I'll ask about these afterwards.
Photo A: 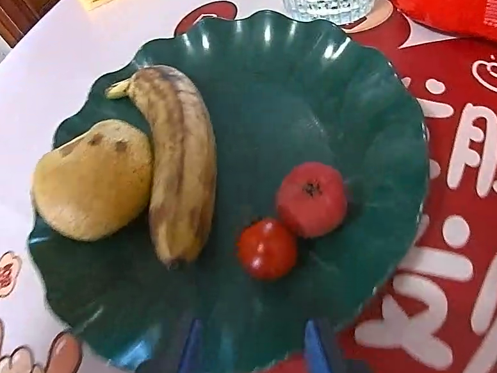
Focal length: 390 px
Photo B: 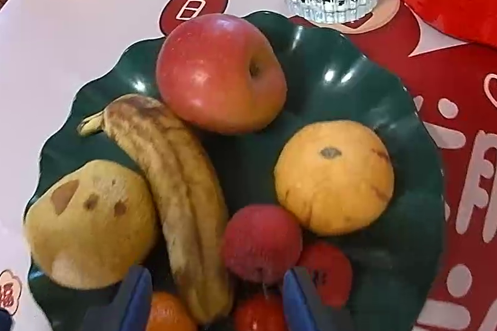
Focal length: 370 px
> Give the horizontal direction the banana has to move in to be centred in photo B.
Right
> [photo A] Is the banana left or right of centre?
Left
